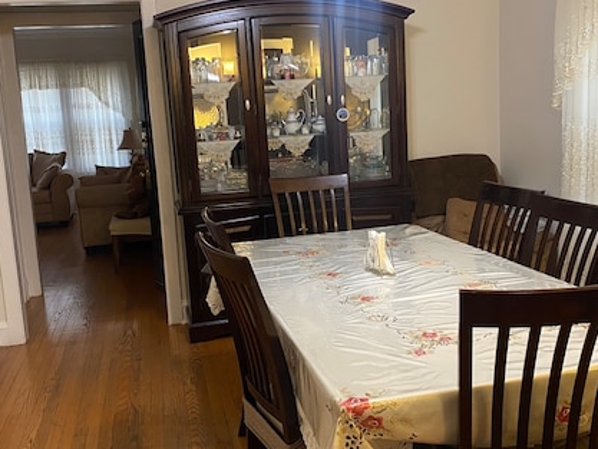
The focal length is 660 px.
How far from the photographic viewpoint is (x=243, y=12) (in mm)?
3630

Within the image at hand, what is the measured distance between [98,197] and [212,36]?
3.21 metres

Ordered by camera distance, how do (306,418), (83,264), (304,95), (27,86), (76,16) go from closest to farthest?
(306,418) → (304,95) → (76,16) → (83,264) → (27,86)

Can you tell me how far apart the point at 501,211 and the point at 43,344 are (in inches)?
108

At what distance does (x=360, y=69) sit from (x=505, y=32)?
109cm

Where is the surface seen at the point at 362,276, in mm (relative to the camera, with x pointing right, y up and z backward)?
(217, -177, -2271)

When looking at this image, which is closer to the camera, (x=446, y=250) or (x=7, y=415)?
(x=446, y=250)

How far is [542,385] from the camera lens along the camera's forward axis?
1.38m

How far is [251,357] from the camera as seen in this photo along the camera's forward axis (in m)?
1.91

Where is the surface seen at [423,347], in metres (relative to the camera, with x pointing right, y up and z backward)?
(0.30, -0.30, -1.58)

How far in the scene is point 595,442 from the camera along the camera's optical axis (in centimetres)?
140

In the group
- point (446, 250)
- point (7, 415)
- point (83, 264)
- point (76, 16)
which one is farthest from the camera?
point (83, 264)

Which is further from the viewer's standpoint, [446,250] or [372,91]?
[372,91]

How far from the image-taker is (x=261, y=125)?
12.3ft

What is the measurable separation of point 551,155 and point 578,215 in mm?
1811

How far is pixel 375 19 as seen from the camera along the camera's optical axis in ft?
12.6

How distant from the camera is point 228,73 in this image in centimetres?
377

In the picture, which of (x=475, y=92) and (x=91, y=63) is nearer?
(x=475, y=92)

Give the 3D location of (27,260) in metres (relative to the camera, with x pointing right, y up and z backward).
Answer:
(-1.96, -0.26, -4.90)

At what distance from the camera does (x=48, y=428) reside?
2875mm

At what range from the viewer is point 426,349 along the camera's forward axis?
5.14 feet

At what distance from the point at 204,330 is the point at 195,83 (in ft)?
4.58

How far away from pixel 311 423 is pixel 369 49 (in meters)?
2.81
